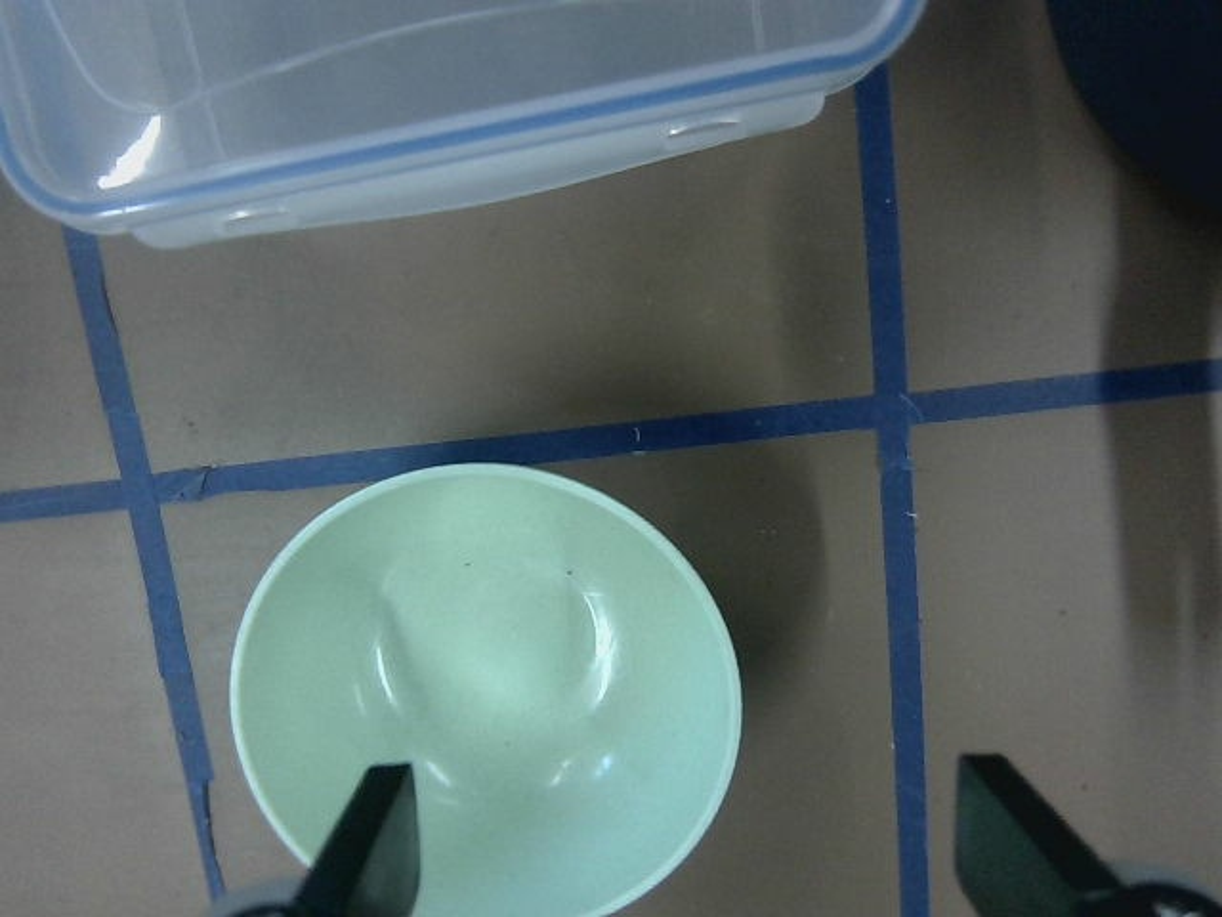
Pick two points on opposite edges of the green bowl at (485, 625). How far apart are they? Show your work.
Real size ≈ 13.4 cm
Opposite edges: (231, 690), (739, 690)
Apparent size = 739 − 231 = 508 px
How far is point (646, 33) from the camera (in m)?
0.249
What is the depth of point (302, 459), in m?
0.280
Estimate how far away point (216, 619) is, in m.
0.291
